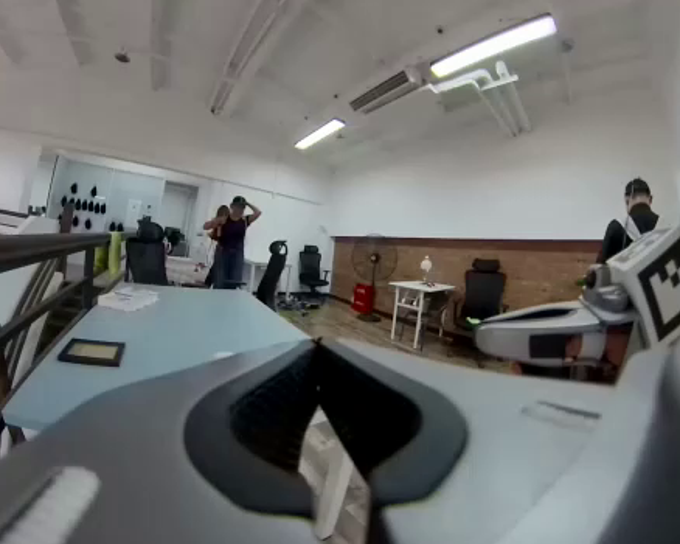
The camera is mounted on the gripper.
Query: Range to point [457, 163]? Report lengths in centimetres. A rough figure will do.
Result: 302 centimetres
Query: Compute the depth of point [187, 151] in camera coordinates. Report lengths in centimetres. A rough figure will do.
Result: 311 centimetres
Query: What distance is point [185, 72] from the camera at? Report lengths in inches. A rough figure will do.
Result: 88 inches
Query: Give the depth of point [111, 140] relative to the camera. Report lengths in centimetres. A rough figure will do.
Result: 227 centimetres
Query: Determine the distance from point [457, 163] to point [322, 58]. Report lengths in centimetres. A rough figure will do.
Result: 236 centimetres
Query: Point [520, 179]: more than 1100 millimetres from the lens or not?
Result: yes
